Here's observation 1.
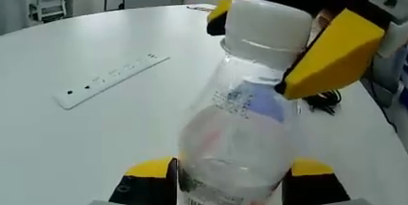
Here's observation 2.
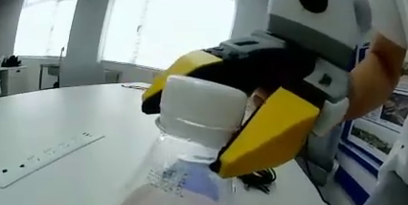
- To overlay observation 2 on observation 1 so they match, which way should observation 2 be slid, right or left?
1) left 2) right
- 2
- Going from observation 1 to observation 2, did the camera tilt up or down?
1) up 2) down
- 1
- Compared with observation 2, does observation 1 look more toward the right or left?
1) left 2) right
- 1
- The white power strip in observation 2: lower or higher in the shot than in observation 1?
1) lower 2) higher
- 1
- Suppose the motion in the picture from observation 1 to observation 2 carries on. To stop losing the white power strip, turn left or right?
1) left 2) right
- 1
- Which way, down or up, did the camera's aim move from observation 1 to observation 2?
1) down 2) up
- 2
